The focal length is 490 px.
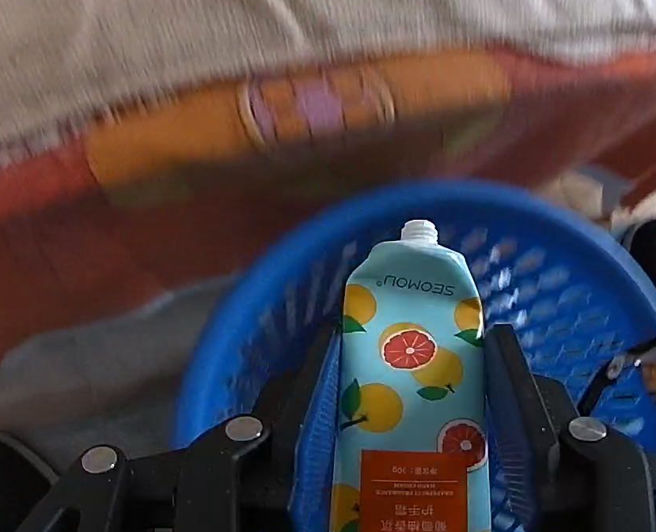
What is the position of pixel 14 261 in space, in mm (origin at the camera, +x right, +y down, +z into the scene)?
(-129, 2, 170)

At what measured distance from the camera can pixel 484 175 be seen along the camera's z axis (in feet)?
0.91

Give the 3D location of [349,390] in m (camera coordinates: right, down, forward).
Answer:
(0.004, 0.028, 0.107)

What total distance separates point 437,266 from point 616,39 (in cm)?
18.1

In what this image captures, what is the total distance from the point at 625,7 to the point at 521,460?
0.824 ft

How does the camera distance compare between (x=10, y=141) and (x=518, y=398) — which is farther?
(x=10, y=141)

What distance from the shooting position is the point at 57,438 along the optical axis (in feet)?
1.30

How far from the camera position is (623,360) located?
0.12 metres

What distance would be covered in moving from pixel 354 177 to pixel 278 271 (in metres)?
0.05

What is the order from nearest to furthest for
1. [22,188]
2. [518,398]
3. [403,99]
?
[518,398]
[22,188]
[403,99]

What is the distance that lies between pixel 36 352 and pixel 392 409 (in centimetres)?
42.4

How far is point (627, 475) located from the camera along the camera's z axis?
0.193ft

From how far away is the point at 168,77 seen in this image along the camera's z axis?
0.499ft

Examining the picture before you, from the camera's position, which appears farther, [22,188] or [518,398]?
[22,188]

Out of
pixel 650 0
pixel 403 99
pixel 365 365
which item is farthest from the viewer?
pixel 650 0

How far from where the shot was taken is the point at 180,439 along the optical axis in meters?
0.18

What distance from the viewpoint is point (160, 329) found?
42.7 cm

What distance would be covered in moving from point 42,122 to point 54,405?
1.165ft

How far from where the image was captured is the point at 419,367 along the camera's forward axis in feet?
0.36

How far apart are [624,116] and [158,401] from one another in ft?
1.44

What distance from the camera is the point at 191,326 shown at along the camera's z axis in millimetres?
433

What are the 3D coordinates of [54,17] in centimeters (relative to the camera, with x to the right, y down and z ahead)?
(-10.9, -8.8, 14.7)

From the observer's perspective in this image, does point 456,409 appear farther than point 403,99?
No
